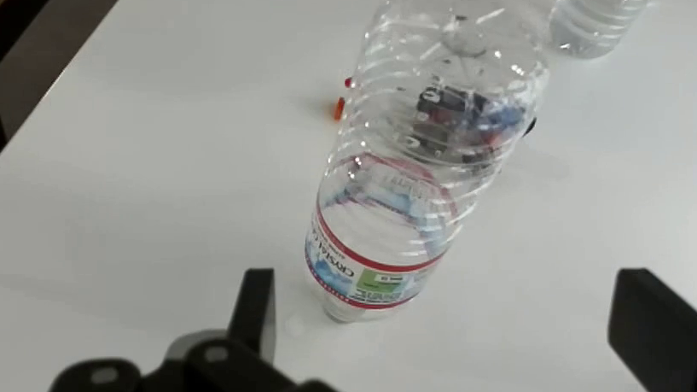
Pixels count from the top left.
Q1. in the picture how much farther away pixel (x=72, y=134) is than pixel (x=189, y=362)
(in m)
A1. Roughly 0.275 meters

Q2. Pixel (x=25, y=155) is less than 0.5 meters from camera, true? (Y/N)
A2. Y

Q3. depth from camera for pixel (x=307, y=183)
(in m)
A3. Roughly 0.402 meters

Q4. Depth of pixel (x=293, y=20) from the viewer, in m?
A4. Roughly 0.502 meters

